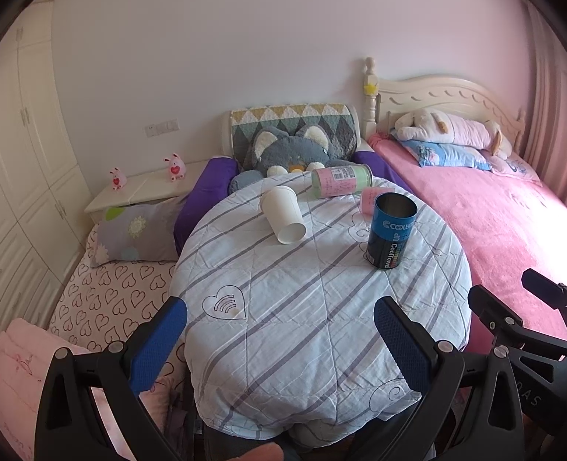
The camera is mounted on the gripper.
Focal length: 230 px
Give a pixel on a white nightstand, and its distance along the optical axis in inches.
[147, 189], 47.5 inches

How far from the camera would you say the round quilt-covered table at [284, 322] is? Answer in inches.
11.3

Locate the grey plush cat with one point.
[291, 152]

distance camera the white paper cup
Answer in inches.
15.3

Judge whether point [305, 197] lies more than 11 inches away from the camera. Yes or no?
Yes

